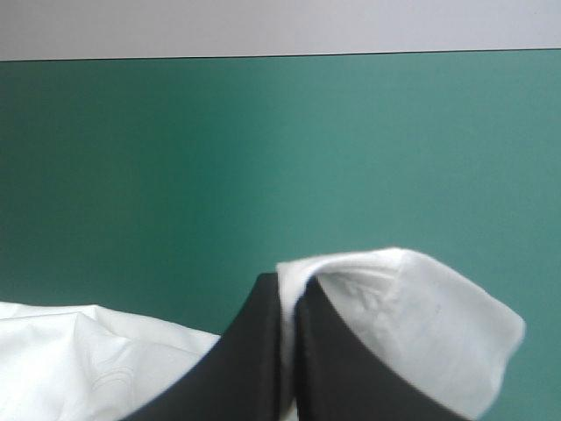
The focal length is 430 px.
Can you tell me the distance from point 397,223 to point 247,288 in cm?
15.6

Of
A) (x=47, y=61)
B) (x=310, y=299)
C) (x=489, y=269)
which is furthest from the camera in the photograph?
(x=47, y=61)

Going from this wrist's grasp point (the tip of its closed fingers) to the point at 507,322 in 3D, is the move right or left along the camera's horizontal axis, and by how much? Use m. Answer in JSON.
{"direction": "right", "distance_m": 0.183}

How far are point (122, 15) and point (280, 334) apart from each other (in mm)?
592

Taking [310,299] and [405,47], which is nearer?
[310,299]

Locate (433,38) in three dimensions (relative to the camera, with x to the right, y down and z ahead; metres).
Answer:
(0.178, -0.176, 0.505)

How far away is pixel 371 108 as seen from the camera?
1.571 ft

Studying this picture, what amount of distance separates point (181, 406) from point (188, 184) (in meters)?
0.411

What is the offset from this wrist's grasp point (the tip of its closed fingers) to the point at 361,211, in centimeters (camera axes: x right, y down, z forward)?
(7.9, -1.1, 30.4)

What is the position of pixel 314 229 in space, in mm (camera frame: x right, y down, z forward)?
(34, 39, 424)

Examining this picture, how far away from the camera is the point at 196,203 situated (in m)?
0.452

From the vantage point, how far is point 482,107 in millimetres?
462

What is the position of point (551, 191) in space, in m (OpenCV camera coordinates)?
(0.256, 0.001, 0.412)

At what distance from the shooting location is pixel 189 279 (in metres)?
0.417

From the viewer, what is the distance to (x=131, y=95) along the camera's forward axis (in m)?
0.530

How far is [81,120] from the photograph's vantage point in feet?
1.711

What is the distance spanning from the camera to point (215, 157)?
0.474 m

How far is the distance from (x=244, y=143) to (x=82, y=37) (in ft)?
0.942

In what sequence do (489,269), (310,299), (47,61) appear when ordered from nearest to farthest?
1. (310,299)
2. (489,269)
3. (47,61)

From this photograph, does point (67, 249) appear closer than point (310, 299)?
No

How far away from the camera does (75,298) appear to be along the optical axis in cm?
42.3

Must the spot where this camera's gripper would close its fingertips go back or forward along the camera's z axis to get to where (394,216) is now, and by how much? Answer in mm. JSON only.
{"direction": "forward", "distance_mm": 298}

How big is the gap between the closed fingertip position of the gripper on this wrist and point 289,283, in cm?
1.5

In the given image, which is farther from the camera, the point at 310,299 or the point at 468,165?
the point at 468,165

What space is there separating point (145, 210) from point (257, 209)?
0.393 ft

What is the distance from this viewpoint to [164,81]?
1.750ft

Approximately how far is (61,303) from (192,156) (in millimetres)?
194
